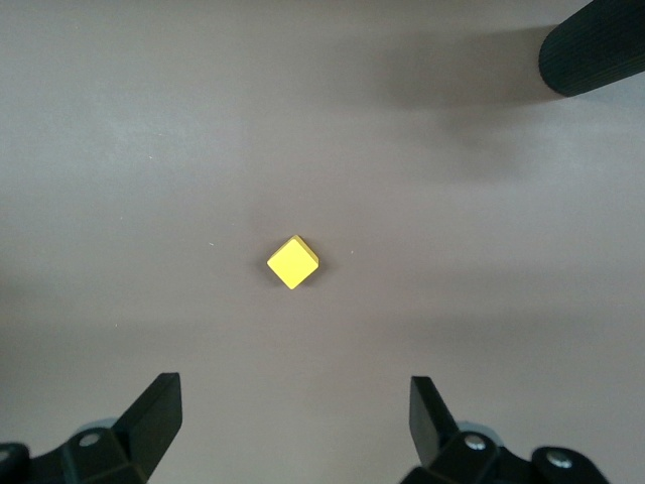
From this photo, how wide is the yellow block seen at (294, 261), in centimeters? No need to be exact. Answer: Approx. 5 centimeters.
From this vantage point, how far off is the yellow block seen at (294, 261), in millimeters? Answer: Approx. 505 millimeters.
